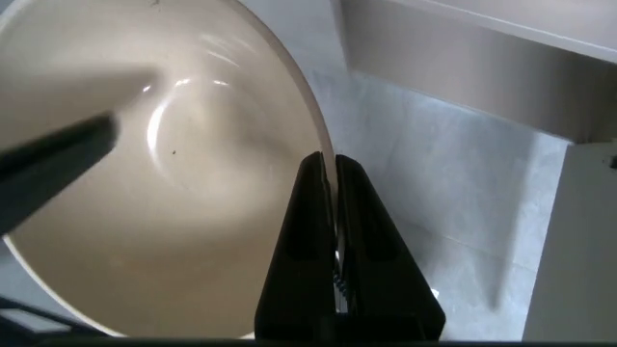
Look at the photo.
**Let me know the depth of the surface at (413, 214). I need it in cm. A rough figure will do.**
70

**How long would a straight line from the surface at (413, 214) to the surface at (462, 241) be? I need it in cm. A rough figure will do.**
12

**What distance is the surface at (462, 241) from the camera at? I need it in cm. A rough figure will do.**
68

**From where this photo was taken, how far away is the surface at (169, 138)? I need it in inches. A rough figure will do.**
8

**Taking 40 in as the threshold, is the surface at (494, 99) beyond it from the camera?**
No

